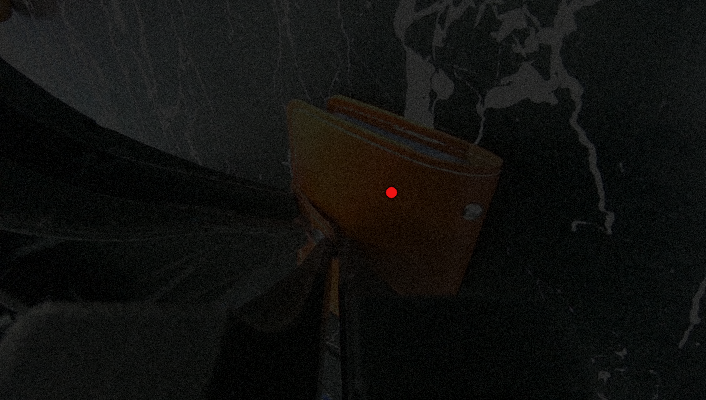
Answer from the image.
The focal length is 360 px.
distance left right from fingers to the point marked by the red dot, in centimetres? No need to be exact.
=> 2 right
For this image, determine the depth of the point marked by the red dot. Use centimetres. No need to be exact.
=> 12
